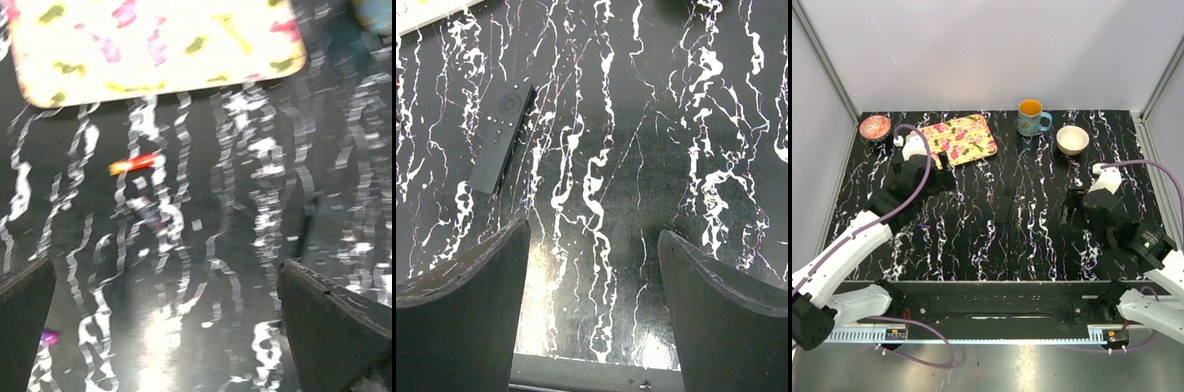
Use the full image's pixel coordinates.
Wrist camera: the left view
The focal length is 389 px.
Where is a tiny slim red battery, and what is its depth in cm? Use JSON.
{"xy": [133, 162], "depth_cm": 37.6}
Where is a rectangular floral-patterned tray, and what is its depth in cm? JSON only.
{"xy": [147, 36], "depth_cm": 40.7}
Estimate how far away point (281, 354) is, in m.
0.377
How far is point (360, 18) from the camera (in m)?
0.469
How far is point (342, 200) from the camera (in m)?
0.423
